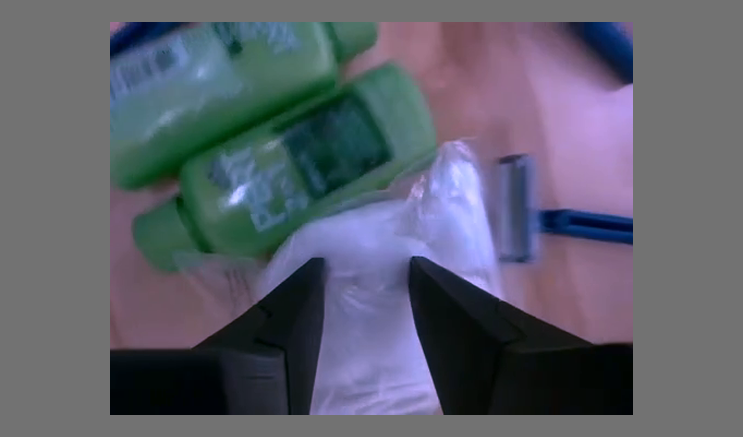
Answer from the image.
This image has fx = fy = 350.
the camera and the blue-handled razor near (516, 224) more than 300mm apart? No
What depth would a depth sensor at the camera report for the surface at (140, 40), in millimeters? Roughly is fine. Roughly 115mm
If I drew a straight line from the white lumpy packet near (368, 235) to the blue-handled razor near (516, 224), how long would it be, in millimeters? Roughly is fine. Roughly 55mm
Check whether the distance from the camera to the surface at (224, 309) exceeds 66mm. Yes
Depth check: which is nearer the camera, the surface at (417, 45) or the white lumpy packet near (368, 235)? The white lumpy packet near (368, 235)
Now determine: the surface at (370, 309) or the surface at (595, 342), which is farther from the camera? The surface at (595, 342)
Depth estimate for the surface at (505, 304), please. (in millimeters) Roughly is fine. Roughly 78mm
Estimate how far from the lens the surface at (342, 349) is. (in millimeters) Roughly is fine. Roughly 120mm
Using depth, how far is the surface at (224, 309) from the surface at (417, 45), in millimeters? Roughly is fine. Roughly 123mm
